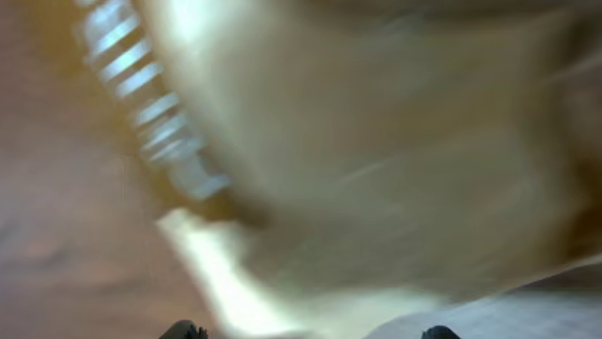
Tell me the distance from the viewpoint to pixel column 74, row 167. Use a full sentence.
The estimated depth of pixel column 74, row 167 from the camera is 15.5 cm.
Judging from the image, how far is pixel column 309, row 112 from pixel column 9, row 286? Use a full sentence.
Pixel column 309, row 112 and pixel column 9, row 286 are 16.6 cm apart.
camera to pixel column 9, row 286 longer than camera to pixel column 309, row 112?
yep
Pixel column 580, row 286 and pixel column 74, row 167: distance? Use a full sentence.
Measured in 3D, the distance from pixel column 580, row 286 to pixel column 74, row 167 is 14.4 cm.
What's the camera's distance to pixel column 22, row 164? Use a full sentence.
The range from the camera to pixel column 22, row 164 is 16.7 cm.
